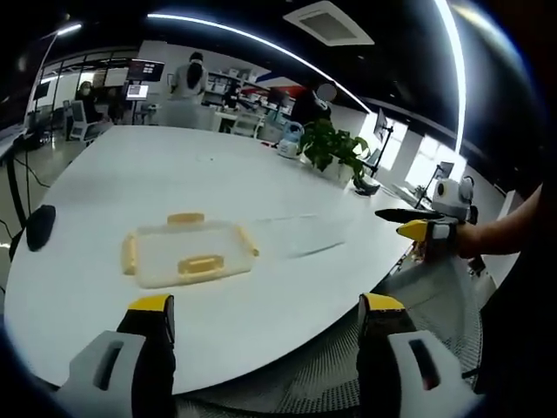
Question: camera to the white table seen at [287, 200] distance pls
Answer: 51.8 centimetres

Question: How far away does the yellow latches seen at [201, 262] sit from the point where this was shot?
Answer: 20.4 centimetres

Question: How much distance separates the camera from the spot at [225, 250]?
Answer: 27.5 centimetres

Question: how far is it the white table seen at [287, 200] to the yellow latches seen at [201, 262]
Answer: 35.0 centimetres

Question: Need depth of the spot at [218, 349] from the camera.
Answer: 14.5 centimetres

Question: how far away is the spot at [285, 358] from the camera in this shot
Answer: 15.9 centimetres

